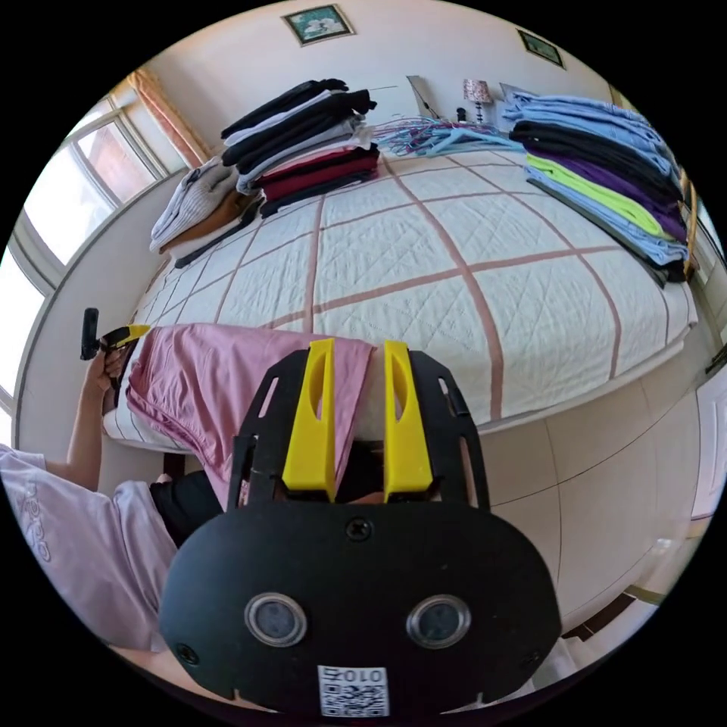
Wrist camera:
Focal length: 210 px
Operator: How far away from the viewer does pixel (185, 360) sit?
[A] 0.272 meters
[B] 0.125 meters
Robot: A
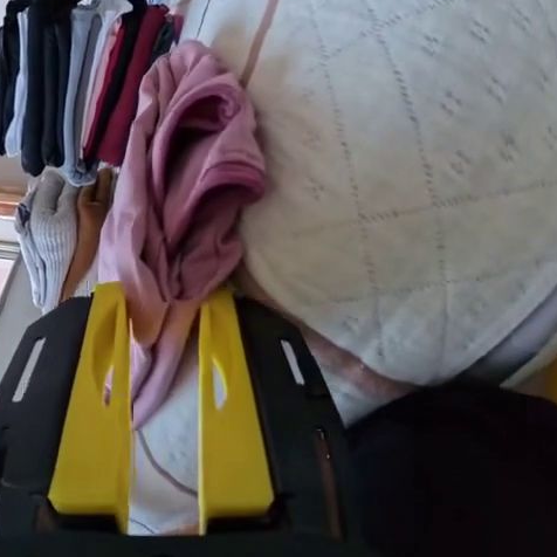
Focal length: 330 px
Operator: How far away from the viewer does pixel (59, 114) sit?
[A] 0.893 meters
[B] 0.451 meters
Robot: B
